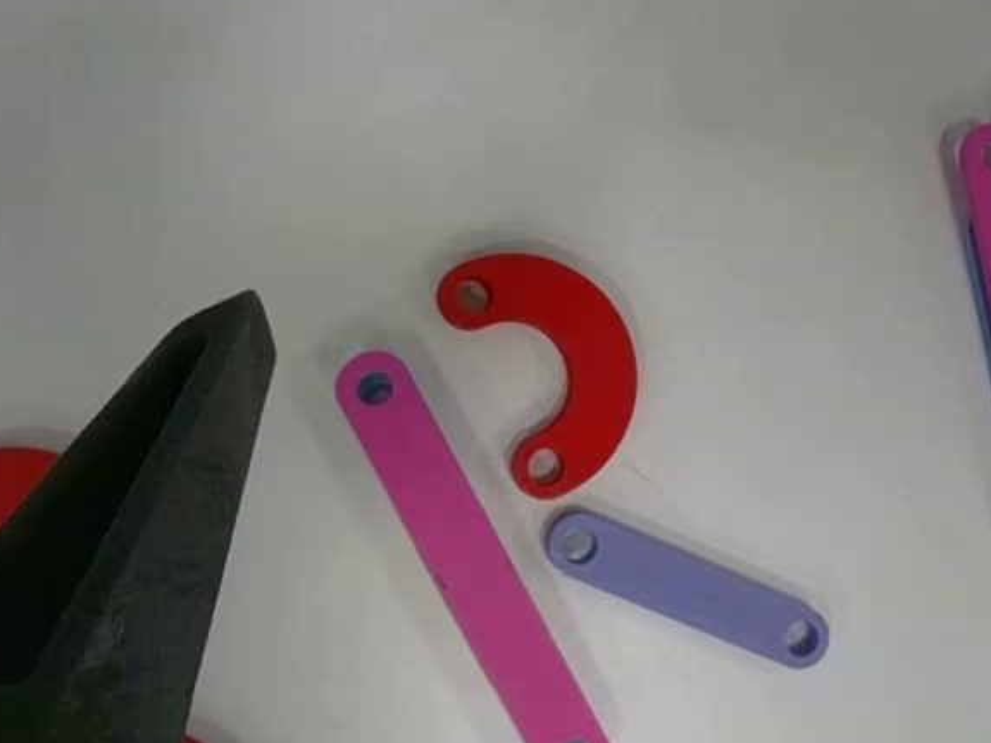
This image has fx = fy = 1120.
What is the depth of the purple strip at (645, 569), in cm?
33.2
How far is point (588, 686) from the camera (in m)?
0.311
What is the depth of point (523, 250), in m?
0.309
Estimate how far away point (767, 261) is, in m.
0.324
